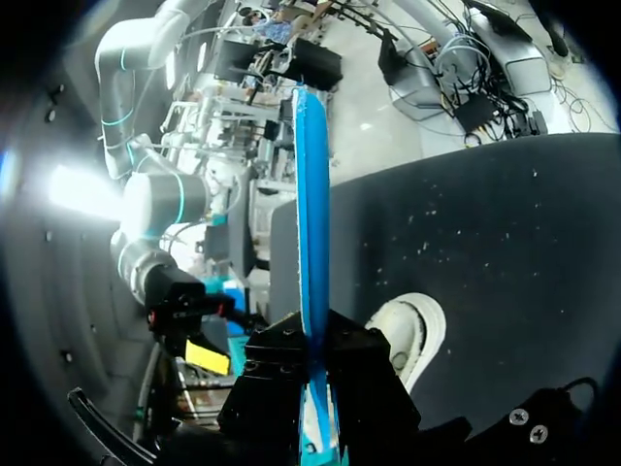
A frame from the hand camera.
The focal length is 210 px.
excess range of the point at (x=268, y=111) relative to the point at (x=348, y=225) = 137 cm
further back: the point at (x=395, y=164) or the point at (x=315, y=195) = the point at (x=395, y=164)
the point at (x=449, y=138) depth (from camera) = 70 cm
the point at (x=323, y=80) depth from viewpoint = 159 cm
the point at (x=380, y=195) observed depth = 27 cm
